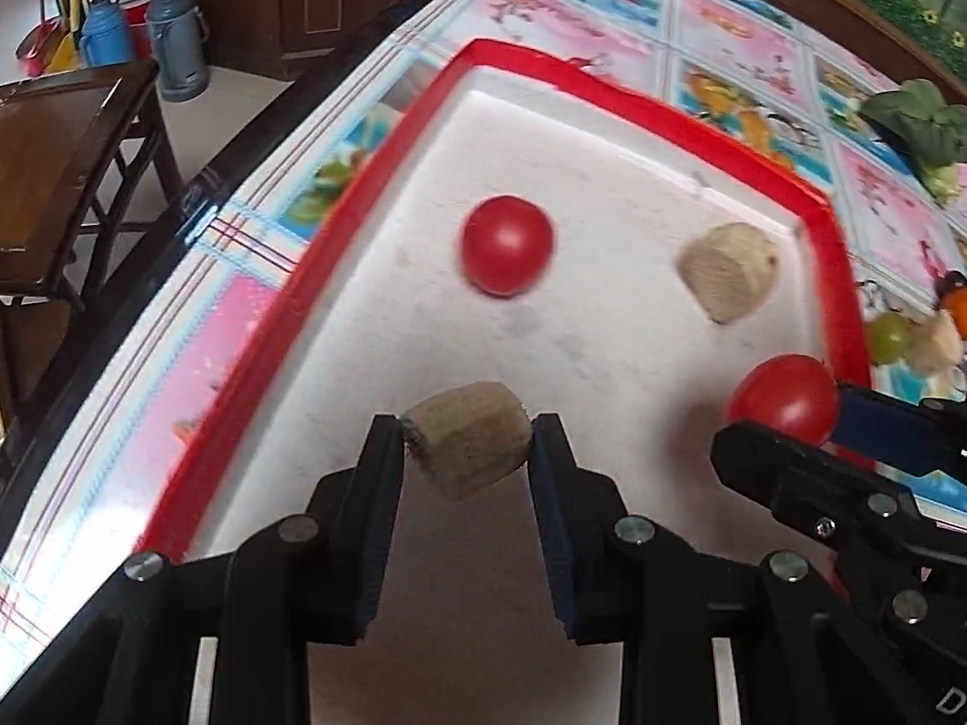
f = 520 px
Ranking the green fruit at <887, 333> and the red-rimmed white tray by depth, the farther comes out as the green fruit.
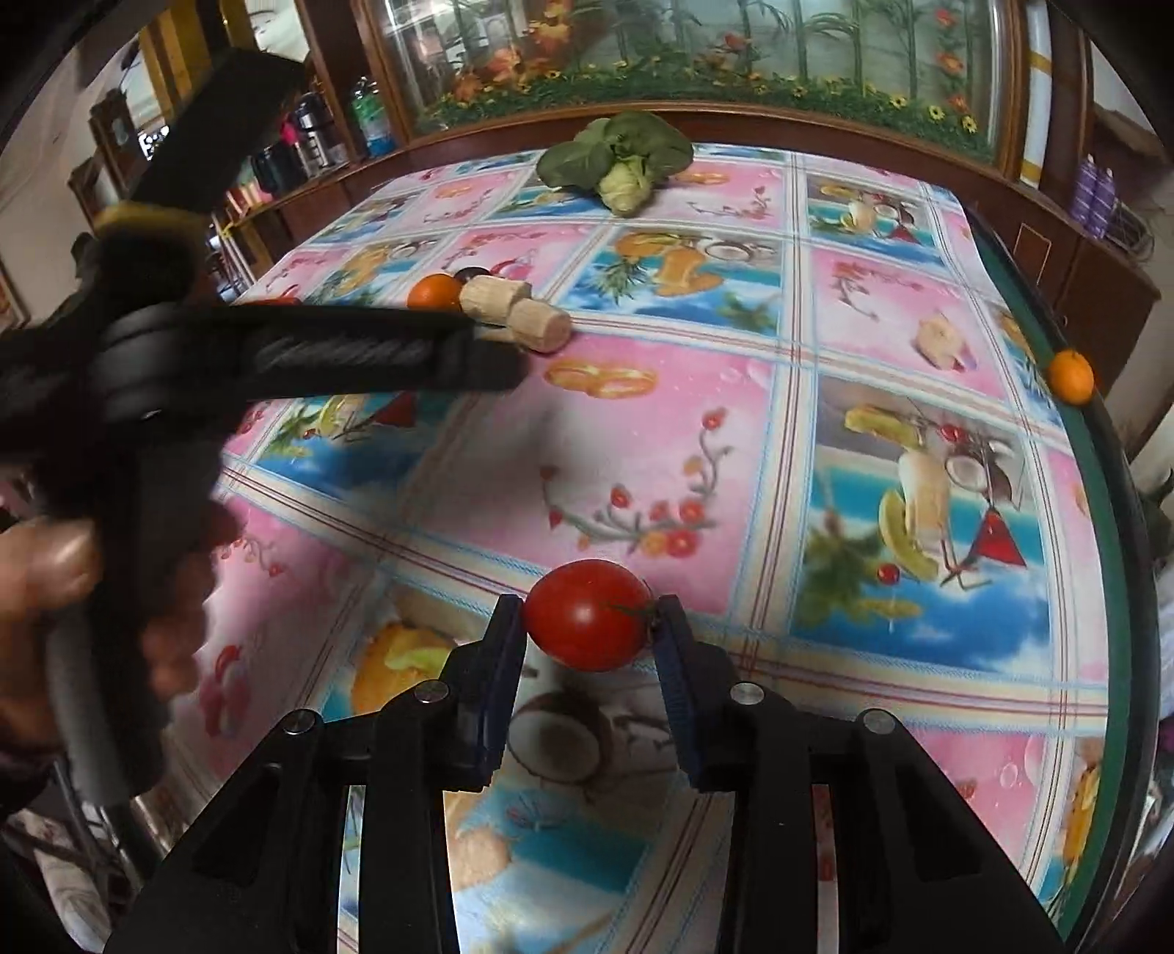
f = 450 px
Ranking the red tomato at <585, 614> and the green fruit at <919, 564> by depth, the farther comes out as the green fruit.
